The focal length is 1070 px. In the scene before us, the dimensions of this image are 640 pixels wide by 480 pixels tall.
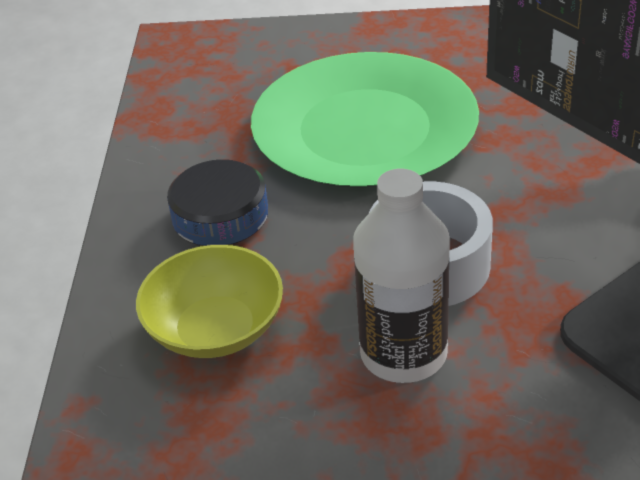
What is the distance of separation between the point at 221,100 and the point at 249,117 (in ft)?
0.144

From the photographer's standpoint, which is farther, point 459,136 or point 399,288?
point 459,136

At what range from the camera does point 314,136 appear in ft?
3.346

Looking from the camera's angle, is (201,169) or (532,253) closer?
(532,253)

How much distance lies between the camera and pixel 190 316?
33.58 inches

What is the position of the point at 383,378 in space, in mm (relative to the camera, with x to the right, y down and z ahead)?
(47, 103, 796)

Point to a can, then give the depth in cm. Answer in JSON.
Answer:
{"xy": [218, 202], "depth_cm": 90.8}

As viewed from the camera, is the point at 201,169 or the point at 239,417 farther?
the point at 201,169

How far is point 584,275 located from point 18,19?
217.4cm

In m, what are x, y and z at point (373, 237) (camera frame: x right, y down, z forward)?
(0.036, -0.002, 0.722)

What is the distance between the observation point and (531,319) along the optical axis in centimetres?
83.1

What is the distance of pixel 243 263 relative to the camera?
2.833ft

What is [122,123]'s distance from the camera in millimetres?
1064

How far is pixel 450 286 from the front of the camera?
2.737 feet

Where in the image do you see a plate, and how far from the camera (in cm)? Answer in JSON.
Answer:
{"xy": [364, 117], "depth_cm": 103.7}

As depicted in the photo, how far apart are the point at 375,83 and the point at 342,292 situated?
0.951 ft

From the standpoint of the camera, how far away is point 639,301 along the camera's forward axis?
82.4cm

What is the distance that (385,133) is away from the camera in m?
1.016

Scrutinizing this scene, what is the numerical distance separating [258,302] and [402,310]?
0.501ft
